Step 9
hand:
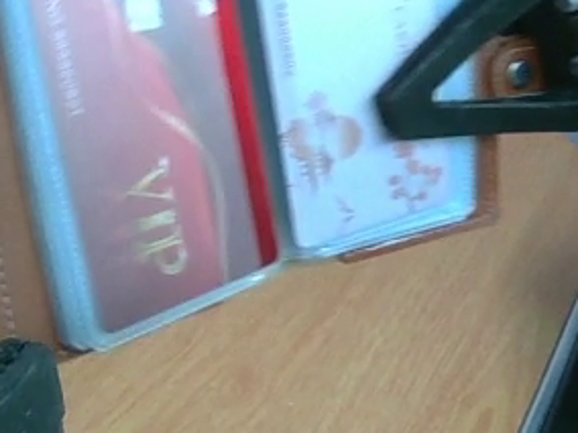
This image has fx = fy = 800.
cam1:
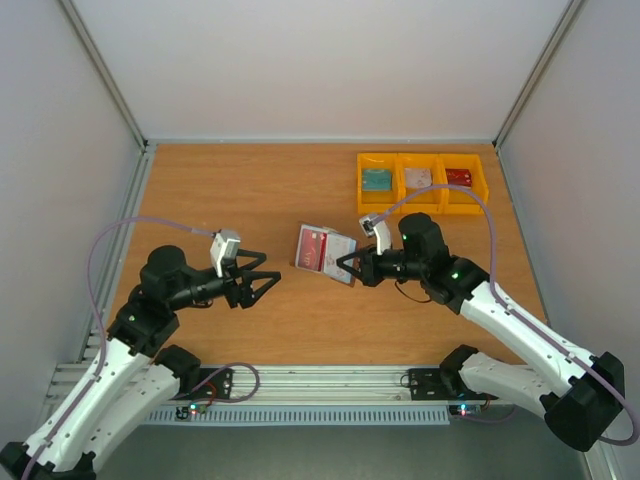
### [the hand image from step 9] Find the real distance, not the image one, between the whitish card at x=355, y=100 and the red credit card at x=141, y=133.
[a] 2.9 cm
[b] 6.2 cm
[b] 6.2 cm

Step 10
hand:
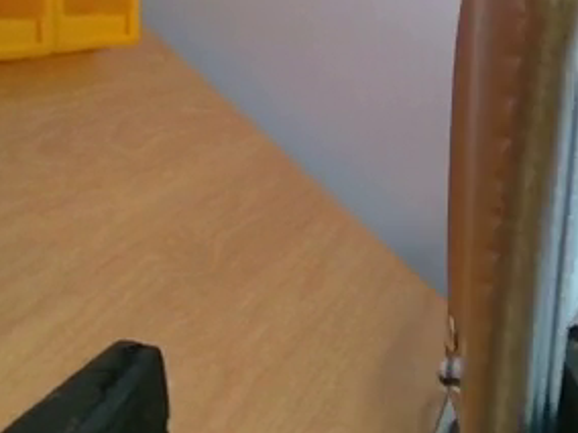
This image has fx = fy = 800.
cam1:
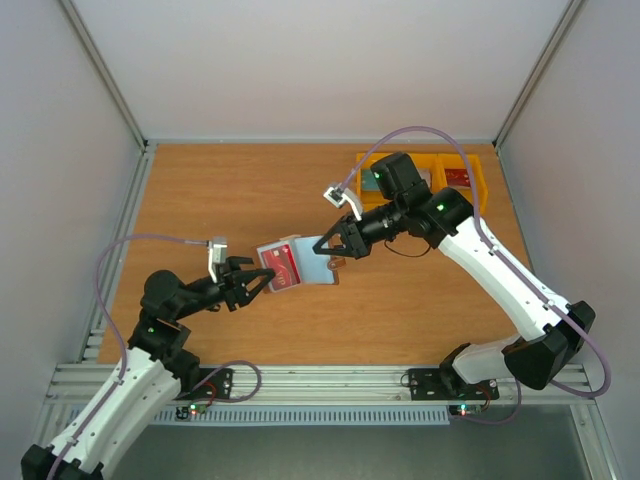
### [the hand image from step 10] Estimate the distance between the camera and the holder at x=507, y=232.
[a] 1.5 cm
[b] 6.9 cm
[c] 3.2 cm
[b] 6.9 cm

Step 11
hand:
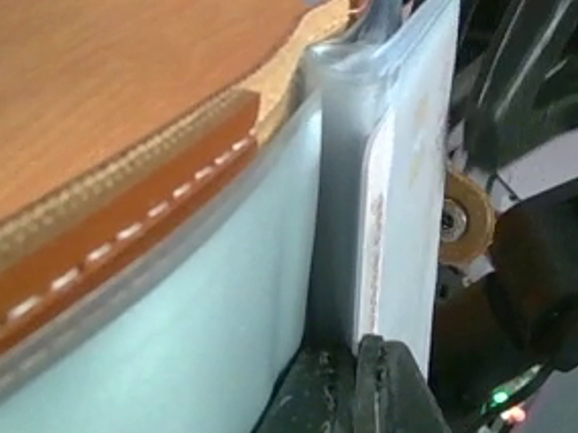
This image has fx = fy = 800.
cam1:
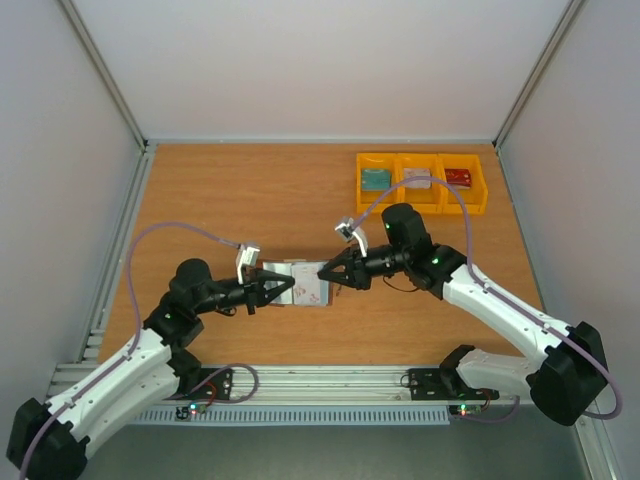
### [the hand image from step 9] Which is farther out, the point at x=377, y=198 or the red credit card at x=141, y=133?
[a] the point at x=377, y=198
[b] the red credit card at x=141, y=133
[a] the point at x=377, y=198

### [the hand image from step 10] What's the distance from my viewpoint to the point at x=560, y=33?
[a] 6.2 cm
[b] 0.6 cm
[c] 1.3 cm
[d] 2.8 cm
[a] 6.2 cm

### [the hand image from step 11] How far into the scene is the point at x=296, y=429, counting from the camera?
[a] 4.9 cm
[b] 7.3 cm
[b] 7.3 cm

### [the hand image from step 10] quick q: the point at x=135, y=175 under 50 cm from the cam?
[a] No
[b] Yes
[a] No

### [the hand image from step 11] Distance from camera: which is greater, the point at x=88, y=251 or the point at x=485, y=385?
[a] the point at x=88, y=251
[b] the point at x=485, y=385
[b] the point at x=485, y=385

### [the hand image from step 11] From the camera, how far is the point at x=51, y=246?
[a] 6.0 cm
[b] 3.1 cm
[a] 6.0 cm

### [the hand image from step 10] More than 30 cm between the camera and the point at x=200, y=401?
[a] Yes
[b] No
[a] Yes

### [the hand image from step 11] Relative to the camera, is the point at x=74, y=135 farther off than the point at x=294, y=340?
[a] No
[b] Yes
[b] Yes

